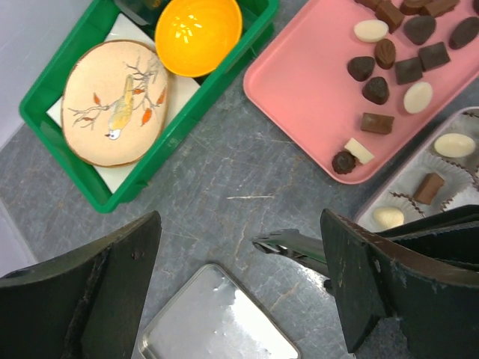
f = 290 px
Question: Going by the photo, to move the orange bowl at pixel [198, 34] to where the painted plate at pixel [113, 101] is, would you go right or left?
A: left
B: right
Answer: A: left

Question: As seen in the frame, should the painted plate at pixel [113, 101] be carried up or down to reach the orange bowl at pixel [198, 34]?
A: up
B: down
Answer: A: up

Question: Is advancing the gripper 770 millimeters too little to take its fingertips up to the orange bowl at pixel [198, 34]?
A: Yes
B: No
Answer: B: No

